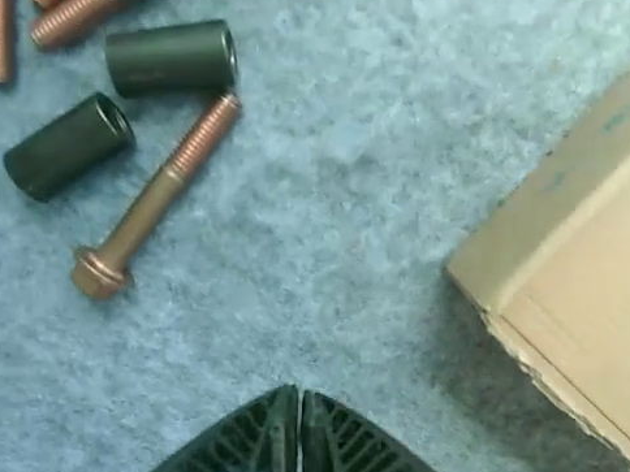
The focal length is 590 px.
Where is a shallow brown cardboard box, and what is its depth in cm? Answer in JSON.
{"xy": [604, 273], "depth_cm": 19.8}
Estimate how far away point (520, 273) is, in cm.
14.4
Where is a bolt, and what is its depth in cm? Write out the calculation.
Pixel: (100, 271)
Edge pixels: (80, 290), (232, 126)
Size in pixels = sqrt((232 - 80)^2 + (290 - 126)^2) = 224 px
Physical size ≈ 6.9 cm
Depth = focal length * physical size / size in pixels = 590 * 6.9 / 224 = 18.2 cm
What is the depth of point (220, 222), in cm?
19.0
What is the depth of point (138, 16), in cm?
17.5
